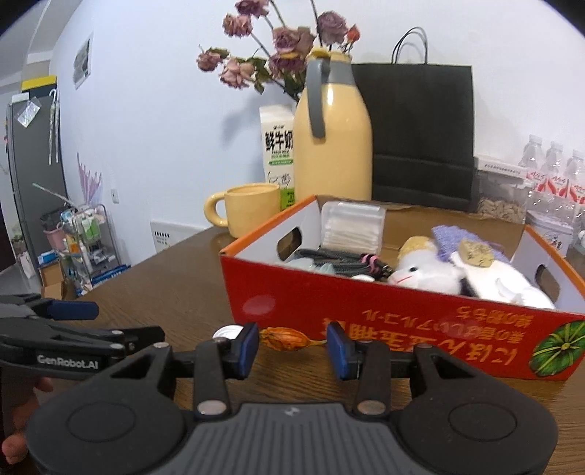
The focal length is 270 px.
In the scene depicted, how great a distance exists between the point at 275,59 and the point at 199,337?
0.489 m

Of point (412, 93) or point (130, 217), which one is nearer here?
point (412, 93)

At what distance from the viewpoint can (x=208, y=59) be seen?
0.485 meters

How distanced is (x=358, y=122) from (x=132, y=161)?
45.03 inches

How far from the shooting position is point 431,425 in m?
0.046

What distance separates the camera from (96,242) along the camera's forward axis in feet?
4.700

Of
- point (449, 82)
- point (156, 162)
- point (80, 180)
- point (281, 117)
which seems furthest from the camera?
point (80, 180)

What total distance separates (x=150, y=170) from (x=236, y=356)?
3.925 ft

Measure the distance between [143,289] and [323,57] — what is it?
1.415ft

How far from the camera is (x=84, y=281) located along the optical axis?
1462mm

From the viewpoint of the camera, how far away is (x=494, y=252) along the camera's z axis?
227 mm

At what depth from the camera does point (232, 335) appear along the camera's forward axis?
0.216 meters

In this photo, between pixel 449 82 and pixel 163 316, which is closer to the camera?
pixel 163 316

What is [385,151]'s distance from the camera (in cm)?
48.2

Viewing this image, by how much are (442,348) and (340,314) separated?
7.9 centimetres

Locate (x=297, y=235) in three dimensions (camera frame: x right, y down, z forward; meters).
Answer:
(0.005, -0.034, 0.328)

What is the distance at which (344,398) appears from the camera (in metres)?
0.165

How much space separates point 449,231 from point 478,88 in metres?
0.462

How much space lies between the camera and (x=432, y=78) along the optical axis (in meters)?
0.365

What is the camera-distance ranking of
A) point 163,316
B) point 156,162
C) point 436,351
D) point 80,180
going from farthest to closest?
1. point 80,180
2. point 156,162
3. point 163,316
4. point 436,351

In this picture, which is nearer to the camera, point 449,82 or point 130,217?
point 449,82

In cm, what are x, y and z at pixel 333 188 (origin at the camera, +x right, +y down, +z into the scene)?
(6.5, -11.8, 41.4)

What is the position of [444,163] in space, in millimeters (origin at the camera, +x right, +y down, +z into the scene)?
(283, -187, 423)
